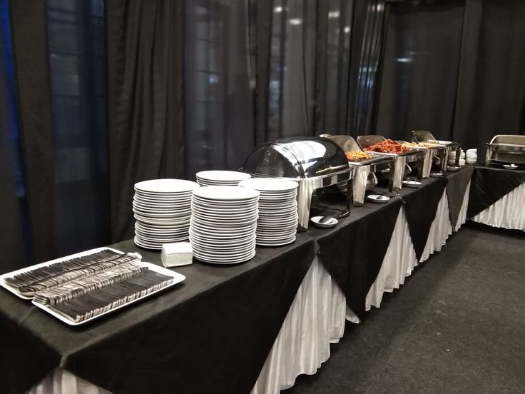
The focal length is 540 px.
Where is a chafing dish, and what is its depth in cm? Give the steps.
Position in the image: (302, 167)
Endpoints: (250, 154), (351, 180)
Span in pixels = sqrt((351 - 250)^2 + (180 - 154)^2) = 104 px
Actual span: about 52.7 cm
Depth = focal length * actual span / span in pixels = 540 * 52.7 / 104 = 273.6 cm
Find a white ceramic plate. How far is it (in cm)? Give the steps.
Position in the image: (226, 193)
Endpoints: (193, 193), (258, 194)
Span in pixels = sqrt((258 - 193)^2 + (194 - 193)^2) = 65 px
Actual span: about 25.2 cm
Depth = focal length * actual span / span in pixels = 540 * 25.2 / 65 = 209.4 cm
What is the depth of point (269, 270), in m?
2.17
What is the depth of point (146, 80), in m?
2.88
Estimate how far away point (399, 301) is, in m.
3.65
